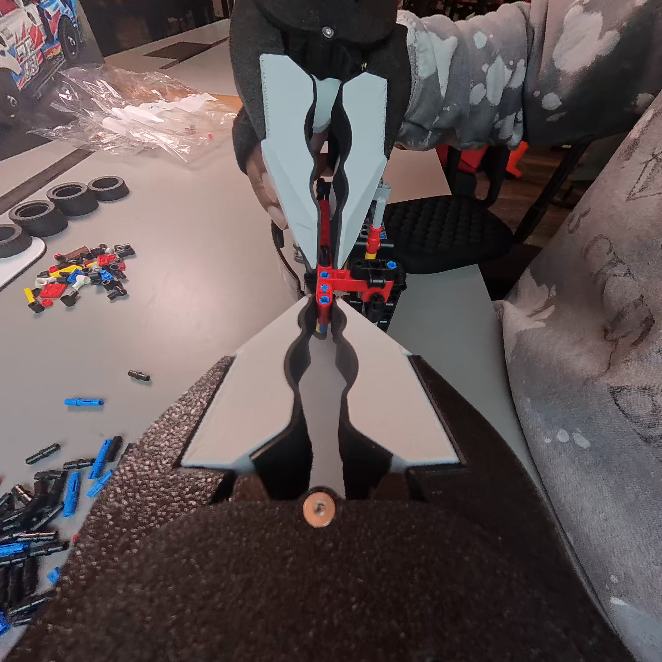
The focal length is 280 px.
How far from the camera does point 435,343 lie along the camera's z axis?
0.257 m

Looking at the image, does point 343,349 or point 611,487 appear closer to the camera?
point 343,349

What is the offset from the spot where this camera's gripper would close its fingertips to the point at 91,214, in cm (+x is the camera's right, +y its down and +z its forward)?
(-30.1, -13.1, 19.6)

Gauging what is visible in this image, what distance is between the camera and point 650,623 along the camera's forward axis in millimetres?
134

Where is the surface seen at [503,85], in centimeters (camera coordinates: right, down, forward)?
(16.7, -23.8, 26.9)

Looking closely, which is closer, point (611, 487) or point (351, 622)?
point (351, 622)

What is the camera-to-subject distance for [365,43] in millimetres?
138

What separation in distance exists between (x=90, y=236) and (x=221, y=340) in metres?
0.232

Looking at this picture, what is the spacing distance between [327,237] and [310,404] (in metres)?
0.126

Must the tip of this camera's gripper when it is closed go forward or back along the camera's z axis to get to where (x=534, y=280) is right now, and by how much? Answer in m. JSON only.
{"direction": "forward", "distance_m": 0.140}

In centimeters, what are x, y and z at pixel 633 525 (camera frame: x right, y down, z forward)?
(16.1, 10.4, 14.8)

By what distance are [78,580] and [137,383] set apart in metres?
0.204

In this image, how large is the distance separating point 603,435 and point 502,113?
1.036 ft

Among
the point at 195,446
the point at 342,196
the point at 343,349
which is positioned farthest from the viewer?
the point at 342,196

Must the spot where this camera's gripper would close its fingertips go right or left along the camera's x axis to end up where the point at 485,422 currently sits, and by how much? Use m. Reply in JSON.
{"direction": "right", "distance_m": 0.041}

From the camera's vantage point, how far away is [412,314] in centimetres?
27.8

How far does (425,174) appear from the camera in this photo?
471 mm

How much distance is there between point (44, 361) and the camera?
223 mm

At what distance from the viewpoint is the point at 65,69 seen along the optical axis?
45.6cm

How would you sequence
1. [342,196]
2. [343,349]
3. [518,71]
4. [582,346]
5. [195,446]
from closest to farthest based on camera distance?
[195,446] → [343,349] → [342,196] → [582,346] → [518,71]

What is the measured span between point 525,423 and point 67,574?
24.7 centimetres

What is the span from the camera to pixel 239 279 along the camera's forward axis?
0.294 metres

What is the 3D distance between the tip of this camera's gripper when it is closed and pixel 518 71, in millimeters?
317

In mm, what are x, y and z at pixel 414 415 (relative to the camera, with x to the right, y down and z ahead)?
(23, 23, 75)

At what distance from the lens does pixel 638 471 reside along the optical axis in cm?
14.5

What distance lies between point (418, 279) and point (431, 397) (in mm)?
251

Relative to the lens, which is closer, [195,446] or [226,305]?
[195,446]
